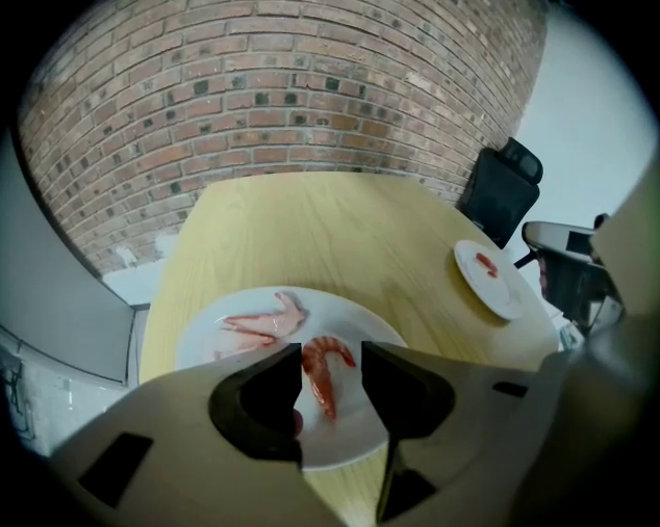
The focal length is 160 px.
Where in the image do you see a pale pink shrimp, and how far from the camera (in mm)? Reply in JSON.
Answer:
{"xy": [265, 320], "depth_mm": 117}

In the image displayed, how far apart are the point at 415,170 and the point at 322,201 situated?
26.19 inches

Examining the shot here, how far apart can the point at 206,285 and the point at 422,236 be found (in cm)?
30.2

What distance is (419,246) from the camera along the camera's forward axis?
0.21 metres

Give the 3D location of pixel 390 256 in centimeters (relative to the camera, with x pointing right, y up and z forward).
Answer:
(7.8, 0.9, 19.4)

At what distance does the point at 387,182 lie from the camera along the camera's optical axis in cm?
38.7

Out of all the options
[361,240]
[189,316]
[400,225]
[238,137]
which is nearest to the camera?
[189,316]

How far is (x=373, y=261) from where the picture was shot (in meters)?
0.18

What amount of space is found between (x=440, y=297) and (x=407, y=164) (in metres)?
0.71

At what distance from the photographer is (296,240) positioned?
7.63 inches

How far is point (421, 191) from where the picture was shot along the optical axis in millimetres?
385

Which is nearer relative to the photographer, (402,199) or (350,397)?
(350,397)

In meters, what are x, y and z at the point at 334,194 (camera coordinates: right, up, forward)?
(0.009, 0.134, 0.290)

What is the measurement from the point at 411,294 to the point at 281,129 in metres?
0.57

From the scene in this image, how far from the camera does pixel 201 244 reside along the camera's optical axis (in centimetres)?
17.4

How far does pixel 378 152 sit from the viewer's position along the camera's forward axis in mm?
539

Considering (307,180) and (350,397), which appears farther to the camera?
(307,180)

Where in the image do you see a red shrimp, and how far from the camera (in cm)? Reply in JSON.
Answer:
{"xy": [325, 373], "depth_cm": 10.2}

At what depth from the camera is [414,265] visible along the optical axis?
7.38 inches

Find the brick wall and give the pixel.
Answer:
(287, 91)
